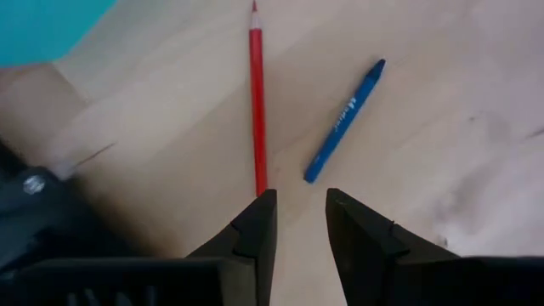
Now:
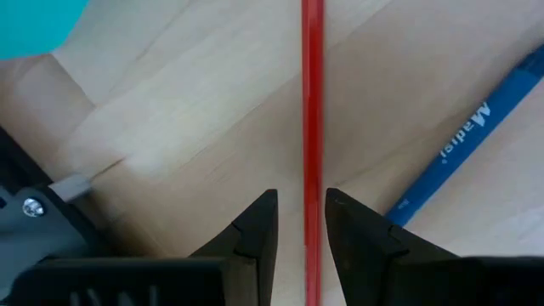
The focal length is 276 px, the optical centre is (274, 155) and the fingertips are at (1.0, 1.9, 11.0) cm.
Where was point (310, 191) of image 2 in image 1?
[259, 158]
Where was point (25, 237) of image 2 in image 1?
[21, 213]
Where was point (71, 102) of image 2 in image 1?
[65, 103]
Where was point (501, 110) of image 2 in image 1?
[361, 99]
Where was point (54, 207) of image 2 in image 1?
[53, 184]
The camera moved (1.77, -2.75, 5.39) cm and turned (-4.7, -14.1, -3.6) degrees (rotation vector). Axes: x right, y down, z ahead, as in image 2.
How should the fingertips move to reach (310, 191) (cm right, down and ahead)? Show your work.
Same point in image 1: (259, 158)
Lens distortion: small
Without the rotation = (259, 158) rotated by (4.7, 14.1, 3.6) degrees = (328, 136)
Disparity in y = 136 - 191 = -55 px
Pixels from centre = 136 - 155 = -19 px
Depth = (focal length * move down - pixels from centre * move ahead) / disparity = (276 * (-2.75) - (-19) * 5.39) / (-55) = (-759 - (-102.41)) / (-55) = -656.59 / (-55) = 11.9 cm
Right of the camera = (x - centre x) * depth / focal length = (310 - 274) * 11.9 / 276 = 1.6 cm
Down from the camera = (y - centre y) * depth / focal length = (191 - 155) * 11.9 / 276 = 1.6 cm
From the fingertips = (right, down, depth) - fingertips = (1.6, 1.6, 11.9) - (1.0, 1.9, 11.0) = (0.6, -0.3, 0.9) cm
Would closing now pinch that exact spot? maybe
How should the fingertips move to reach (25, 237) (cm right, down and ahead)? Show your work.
Same point in image 1: (21, 213)
Lens distortion: small
Without the rotation = (21, 213) rotated by (4.7, 14.1, 3.6) degrees = (125, 171)
Disparity in x = 125 - 25 = 100 px
Pixels from centre = 125 - 274 = -149 px
Depth = (focal length * move right - pixels from centre * move ahead) / disparity = (276 * 1.77 - (-149) * 5.39) / 100 = (488.52 - (-803.11)) / 100 = 1291.63 / 100 = 12.9 cm
Right of the camera ~ -11.8 cm
Down from the camera ~ 3.9 cm
From the fingertips = (right, down, depth) - fingertips = (-11.8, 3.9, 12.9) - (1.0, 1.9, 11.0) = (-12.8, 2.0, 1.9) cm
Would closing now pinch that exact spot? no
